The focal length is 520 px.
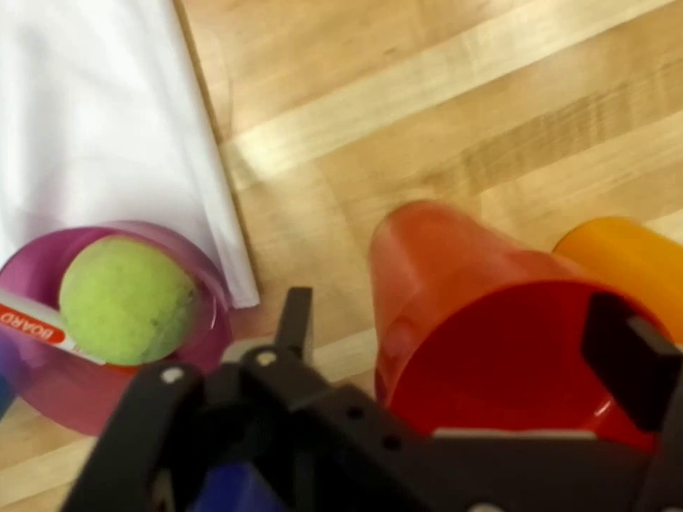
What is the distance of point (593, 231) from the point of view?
10.70 inches

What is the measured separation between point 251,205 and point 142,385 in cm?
18.3

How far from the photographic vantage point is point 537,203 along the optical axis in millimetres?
278

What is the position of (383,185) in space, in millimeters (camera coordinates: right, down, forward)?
(23, -38, 276)

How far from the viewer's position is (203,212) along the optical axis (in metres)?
0.282

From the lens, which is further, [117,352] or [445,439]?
[117,352]

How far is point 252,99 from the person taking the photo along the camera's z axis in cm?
26.3

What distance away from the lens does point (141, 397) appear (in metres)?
0.104

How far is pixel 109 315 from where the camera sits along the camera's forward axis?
0.750ft

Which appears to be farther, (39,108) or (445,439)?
(39,108)

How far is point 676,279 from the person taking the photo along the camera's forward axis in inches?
8.07

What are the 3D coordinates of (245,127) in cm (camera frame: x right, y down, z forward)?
(-4.9, -6.6, 26.8)

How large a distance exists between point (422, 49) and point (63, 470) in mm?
342

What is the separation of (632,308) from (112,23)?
0.827 ft

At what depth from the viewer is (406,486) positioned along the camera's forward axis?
0.244ft

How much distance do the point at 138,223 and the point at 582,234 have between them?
0.234 m

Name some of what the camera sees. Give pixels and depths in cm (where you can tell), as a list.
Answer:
- yellow-green ball (128, 299): 22.9 cm
- red tumbler (491, 335)
- orange tumbler (676, 277): 20.6 cm
- purple bowl (68, 395): 28.3 cm

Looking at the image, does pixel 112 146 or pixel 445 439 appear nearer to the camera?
pixel 445 439
